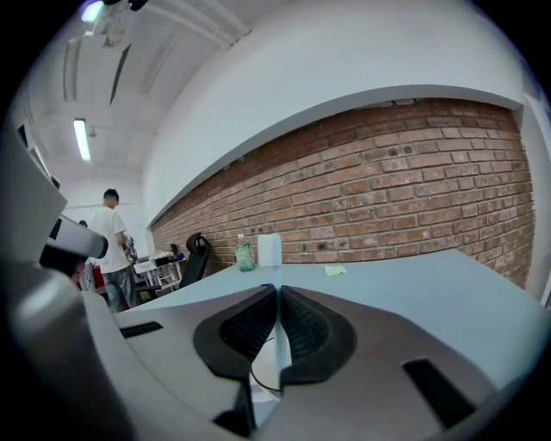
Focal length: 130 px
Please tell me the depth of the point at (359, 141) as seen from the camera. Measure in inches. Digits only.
18.5
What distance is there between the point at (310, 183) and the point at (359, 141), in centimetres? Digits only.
30.2
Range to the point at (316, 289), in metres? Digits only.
0.404
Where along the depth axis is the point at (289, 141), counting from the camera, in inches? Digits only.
25.0
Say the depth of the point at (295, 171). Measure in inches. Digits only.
25.1
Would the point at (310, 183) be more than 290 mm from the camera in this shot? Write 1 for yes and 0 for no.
1
